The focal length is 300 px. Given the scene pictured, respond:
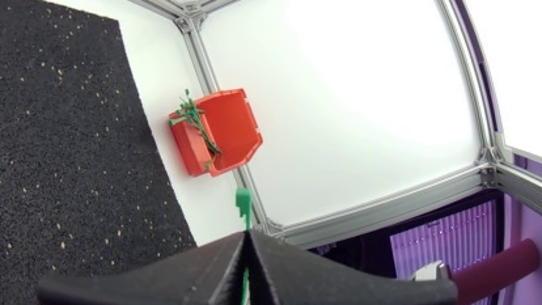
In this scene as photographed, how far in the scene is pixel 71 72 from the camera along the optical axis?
1.017 feet

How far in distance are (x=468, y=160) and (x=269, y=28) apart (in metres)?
0.72

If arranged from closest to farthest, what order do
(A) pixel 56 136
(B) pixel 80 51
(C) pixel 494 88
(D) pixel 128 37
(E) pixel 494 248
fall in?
(A) pixel 56 136, (B) pixel 80 51, (D) pixel 128 37, (C) pixel 494 88, (E) pixel 494 248

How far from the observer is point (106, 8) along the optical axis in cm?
44.2

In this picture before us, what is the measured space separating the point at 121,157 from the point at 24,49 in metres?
0.20

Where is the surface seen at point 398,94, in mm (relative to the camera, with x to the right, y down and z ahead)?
(361, -161, 773)

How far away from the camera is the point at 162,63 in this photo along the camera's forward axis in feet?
2.02

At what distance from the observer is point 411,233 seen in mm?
2510

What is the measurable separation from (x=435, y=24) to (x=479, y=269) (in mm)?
2277

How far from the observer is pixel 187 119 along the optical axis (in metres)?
0.47

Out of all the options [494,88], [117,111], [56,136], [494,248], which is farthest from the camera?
[494,248]

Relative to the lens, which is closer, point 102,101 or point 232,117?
point 102,101

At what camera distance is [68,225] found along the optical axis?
0.817ft

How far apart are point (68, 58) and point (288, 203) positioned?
0.71 metres

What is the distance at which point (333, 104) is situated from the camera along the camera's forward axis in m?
0.81

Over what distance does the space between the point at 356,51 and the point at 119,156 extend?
66.3 cm

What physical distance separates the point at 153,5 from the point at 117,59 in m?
0.29

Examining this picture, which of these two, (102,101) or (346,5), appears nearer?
(102,101)

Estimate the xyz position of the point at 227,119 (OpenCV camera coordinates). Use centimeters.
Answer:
(-10.7, -8.1, 72.3)

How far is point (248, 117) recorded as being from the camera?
0.71 meters

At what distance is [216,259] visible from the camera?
7.1 centimetres

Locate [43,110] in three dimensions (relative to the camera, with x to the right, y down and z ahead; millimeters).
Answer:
(-247, -48, 254)

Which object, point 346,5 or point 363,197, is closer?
point 346,5
